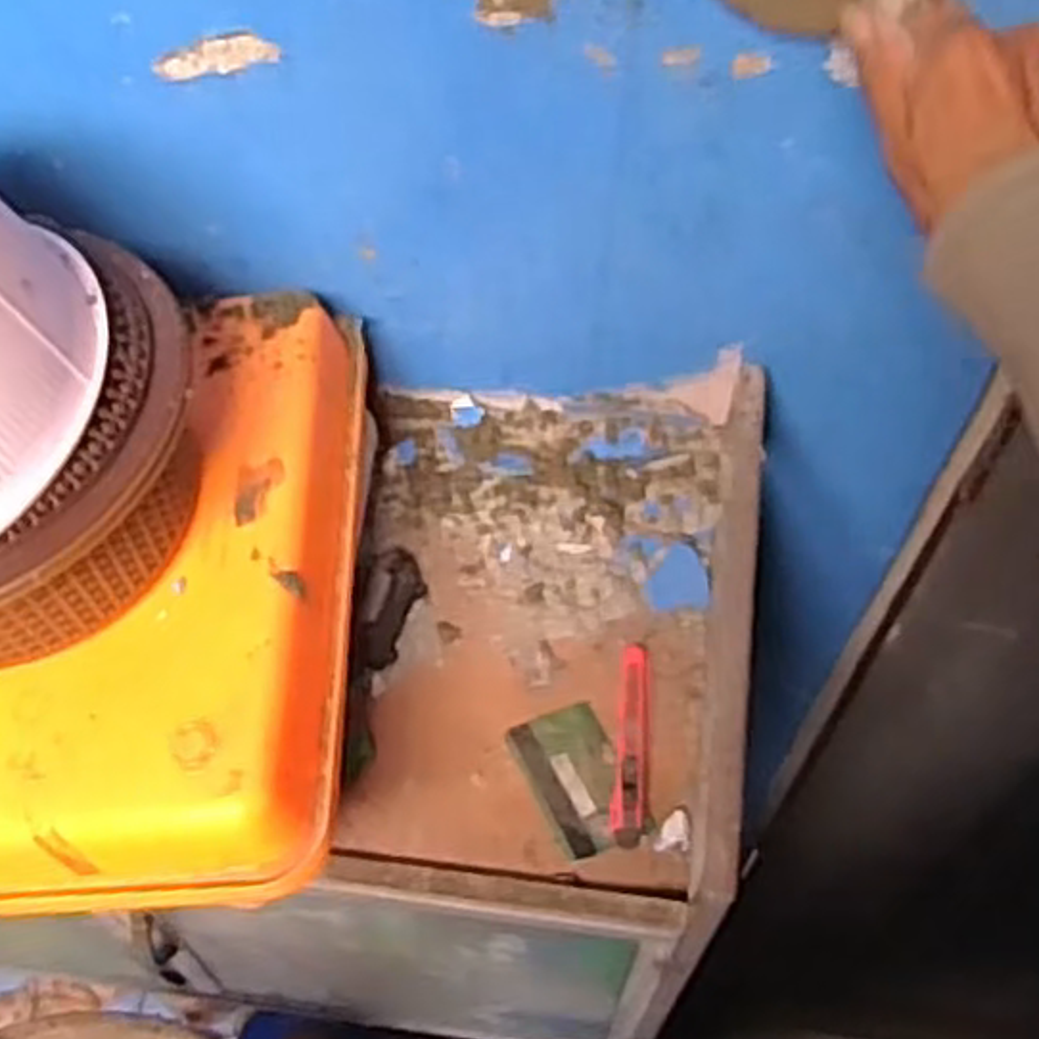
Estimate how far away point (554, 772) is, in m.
0.70
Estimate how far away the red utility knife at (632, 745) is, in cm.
70.7
